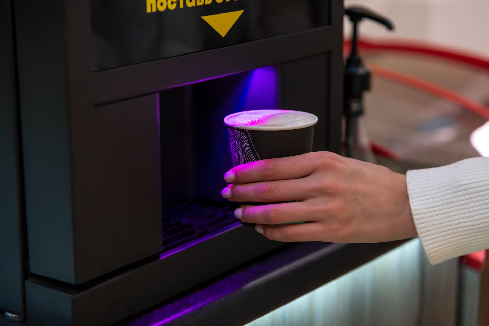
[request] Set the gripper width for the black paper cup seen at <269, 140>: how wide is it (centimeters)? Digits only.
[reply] 8.1
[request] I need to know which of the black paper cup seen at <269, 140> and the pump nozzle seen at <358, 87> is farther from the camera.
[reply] pump nozzle
